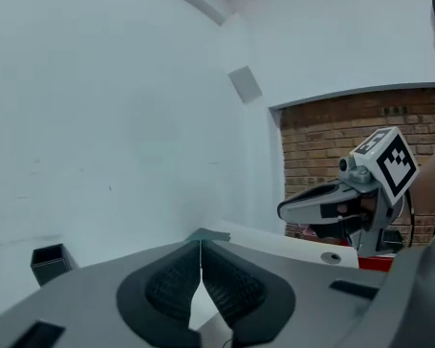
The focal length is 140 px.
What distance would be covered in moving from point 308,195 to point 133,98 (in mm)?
576

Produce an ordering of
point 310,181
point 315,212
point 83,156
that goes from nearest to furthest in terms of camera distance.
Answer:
point 315,212 → point 83,156 → point 310,181

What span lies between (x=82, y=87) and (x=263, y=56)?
1.189 metres

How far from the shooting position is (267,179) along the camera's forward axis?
98.3 cm

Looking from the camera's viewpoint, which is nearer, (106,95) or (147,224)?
(106,95)

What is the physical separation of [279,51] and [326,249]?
1232 mm

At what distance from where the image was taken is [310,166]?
991 mm

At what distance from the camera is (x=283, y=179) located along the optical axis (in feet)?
3.772

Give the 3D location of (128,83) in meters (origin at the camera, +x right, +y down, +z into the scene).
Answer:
(-0.311, -0.328, 0.407)

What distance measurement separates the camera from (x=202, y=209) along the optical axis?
2.280ft

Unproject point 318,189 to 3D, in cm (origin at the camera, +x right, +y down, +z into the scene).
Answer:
(15.9, 2.5, 20.9)

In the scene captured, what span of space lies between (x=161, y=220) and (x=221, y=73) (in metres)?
0.929

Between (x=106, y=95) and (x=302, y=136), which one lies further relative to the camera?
(x=302, y=136)

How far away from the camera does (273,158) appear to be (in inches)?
39.46

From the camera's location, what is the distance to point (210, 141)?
0.739 meters

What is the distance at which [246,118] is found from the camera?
1.029 metres

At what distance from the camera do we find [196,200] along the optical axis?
660 millimetres
